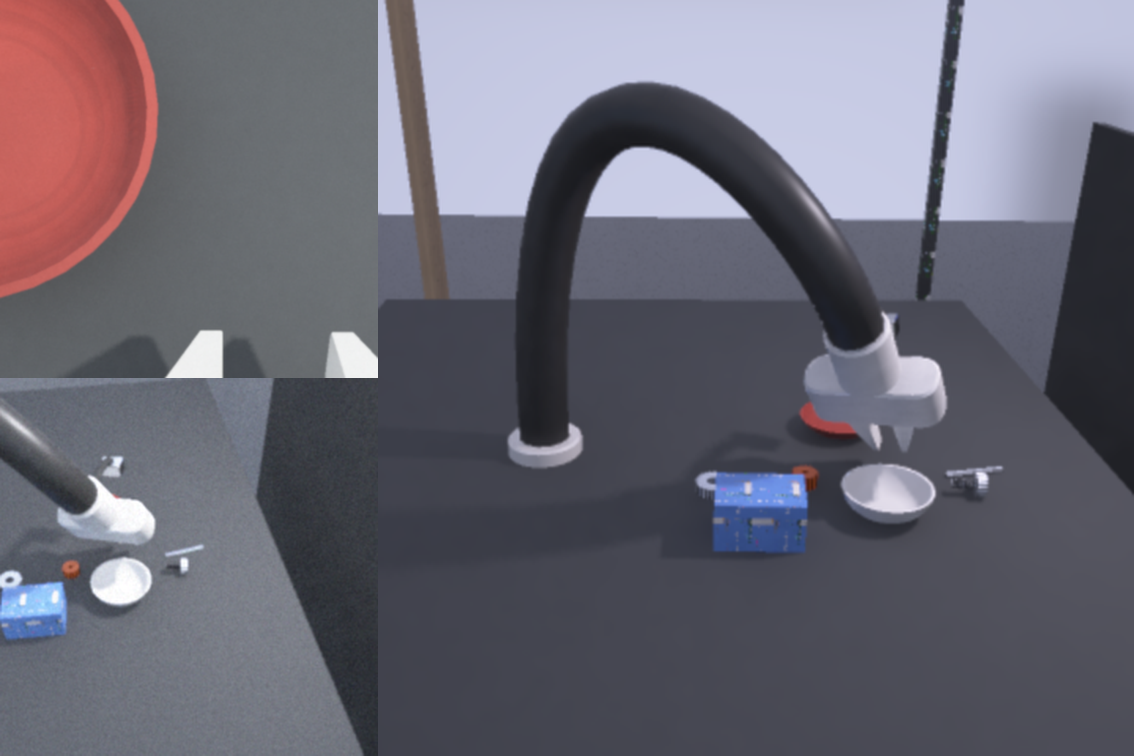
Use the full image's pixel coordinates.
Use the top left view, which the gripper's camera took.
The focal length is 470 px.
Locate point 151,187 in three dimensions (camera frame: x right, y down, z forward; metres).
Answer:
(-0.012, 0.000, 0.162)

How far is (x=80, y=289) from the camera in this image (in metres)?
0.15

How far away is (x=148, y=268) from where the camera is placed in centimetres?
15.7

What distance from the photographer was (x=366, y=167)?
16.6 centimetres

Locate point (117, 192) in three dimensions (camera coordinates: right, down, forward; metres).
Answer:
(-0.021, 0.001, 0.143)

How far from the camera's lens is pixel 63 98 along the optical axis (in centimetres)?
16.1

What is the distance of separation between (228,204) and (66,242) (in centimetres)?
5.4

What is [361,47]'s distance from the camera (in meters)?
0.17

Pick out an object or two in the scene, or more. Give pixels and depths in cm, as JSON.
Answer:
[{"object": "bowl", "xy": [12, 109], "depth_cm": 16.0}]

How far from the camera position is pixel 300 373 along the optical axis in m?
0.15

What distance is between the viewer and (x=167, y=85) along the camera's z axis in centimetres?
16.7

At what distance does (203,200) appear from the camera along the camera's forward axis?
0.530ft
